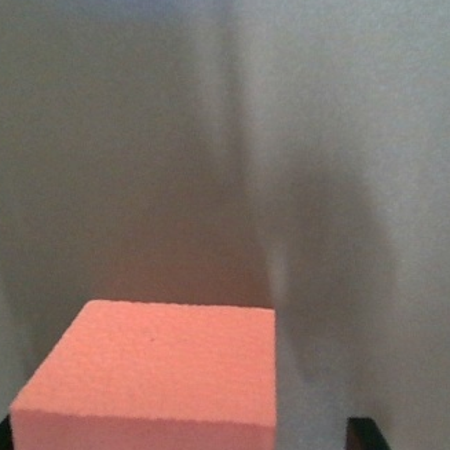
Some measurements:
Quick one: gripper-relative move to the orange-red block, all three components in inches? Roughly is fine. Answer: 0 inches left, 1 inch up, 2 inches back
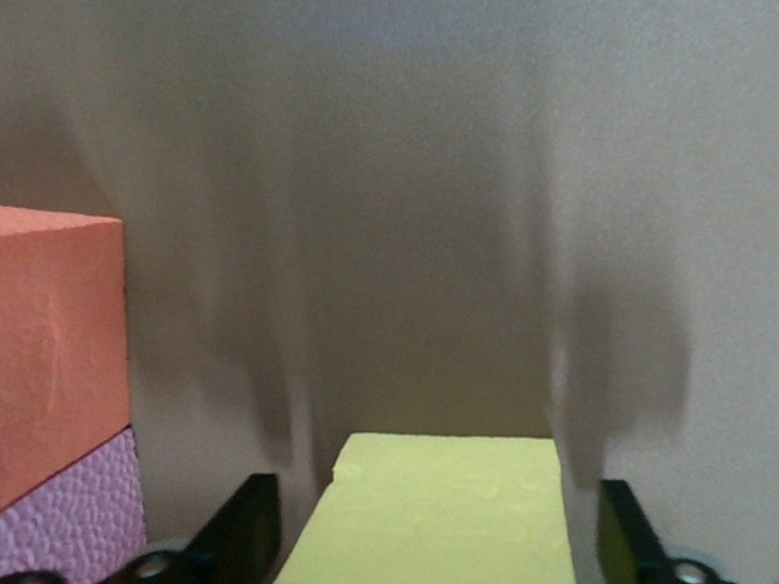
Quick one: gripper-relative move to the orange block at 60,262, all three components in inches? Roughly is fine. Answer: 3 inches left, 3 inches up, 1 inch back
